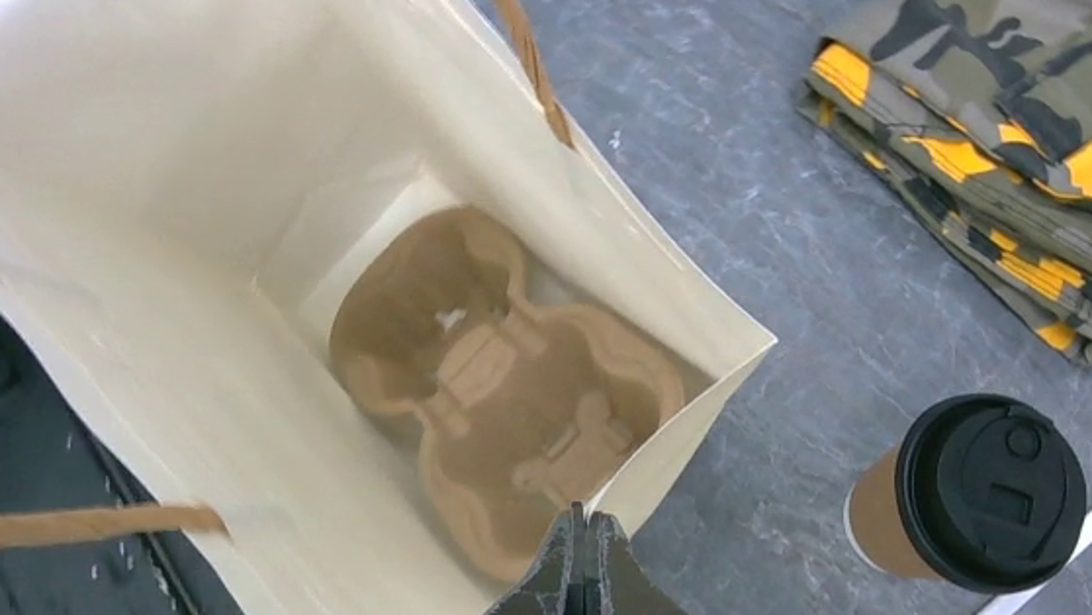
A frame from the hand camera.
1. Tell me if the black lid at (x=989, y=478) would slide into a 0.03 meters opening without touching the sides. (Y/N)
N
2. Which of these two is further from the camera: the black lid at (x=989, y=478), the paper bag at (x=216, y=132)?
black lid
